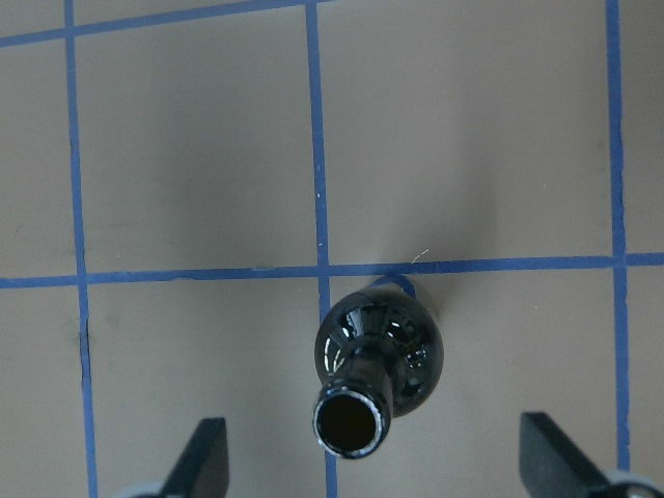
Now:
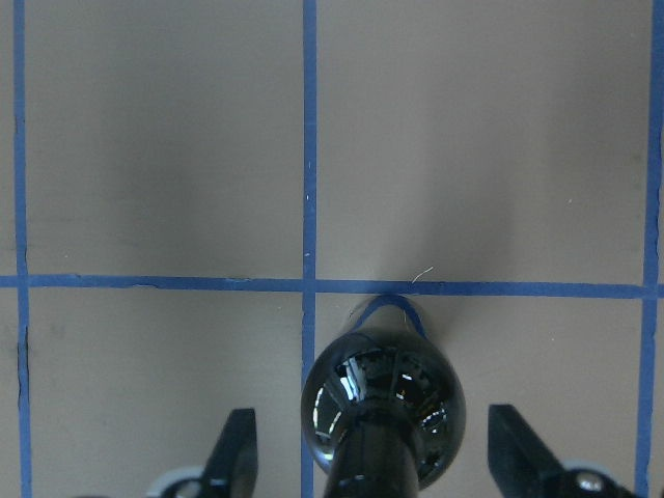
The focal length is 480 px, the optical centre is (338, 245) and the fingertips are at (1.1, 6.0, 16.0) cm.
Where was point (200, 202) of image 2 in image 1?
[228, 205]
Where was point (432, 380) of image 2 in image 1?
[416, 327]
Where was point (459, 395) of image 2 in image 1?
[437, 340]
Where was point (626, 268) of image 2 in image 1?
[597, 241]
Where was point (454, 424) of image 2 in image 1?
[433, 362]
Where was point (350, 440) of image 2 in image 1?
[345, 364]
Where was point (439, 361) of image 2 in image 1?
[423, 314]
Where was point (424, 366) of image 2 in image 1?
[410, 317]
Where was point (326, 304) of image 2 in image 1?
[338, 286]
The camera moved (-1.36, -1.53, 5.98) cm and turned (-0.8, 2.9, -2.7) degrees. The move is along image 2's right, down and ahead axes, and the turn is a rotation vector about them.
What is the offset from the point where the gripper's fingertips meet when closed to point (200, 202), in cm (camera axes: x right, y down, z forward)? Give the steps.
In image 1: (228, 205)
Lens distortion: small, but the parallax is too slight for a reliable depth
Depth by eye ≈ 37.6 cm
Right of the camera = (x - centre x) · depth / focal length = (200 - 338) · 37.6 / 480 = -10.8 cm
Down from the camera = (y - centre y) · depth / focal length = (202 - 245) · 37.6 / 480 = -3.4 cm
Offset = (right, down, depth) - fingertips = (-10.8, -3.4, 37.6) - (1.1, 6.0, 16.0) = (-11.9, -9.4, 21.6) cm
Between the fingers? no
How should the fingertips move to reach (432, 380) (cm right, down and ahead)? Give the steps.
In image 1: (416, 327)
Lens distortion: small
With the camera's turn undone = (416, 327) rotated by (0.8, -2.9, 2.7) degrees = (387, 323)
Disparity in y = 323 - 380 = -57 px
Pixels from centre = 323 - 245 = 78 px
Depth = (focal length · move down - pixels from centre · move ahead) / disparity = (480 · (-1.53) - 78 · 5.98) / (-57) = (-734.4 - 466.44) / (-57) = -1200.84 / (-57) = 21.1 cm
Right of the camera = (x - centre x) · depth / focal length = (432 - 338) · 21.1 / 480 = 4.1 cm
Down from the camera = (y - centre y) · depth / focal length = (380 - 245) · 21.1 / 480 = 5.9 cm
Offset = (right, down, depth) - fingertips = (4.1, 5.9, 21.1) - (1.1, 6.0, 16.0) = (3.0, -0.1, 5.1) cm
Between the fingers? no
